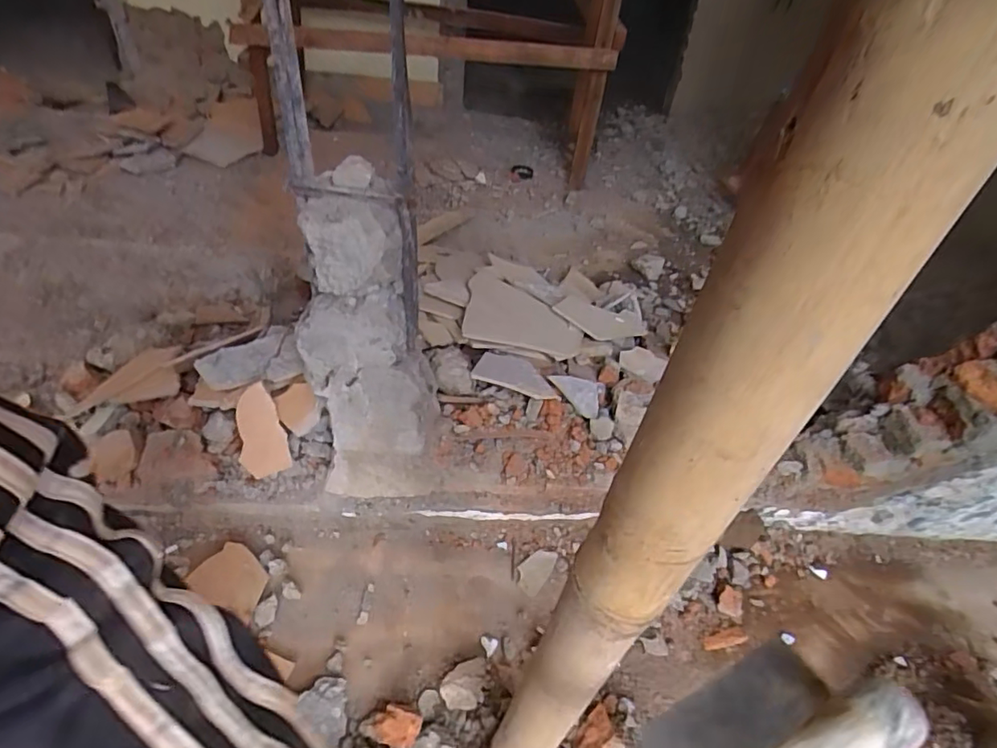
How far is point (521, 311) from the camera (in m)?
1.14
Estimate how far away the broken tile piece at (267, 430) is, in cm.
88.8
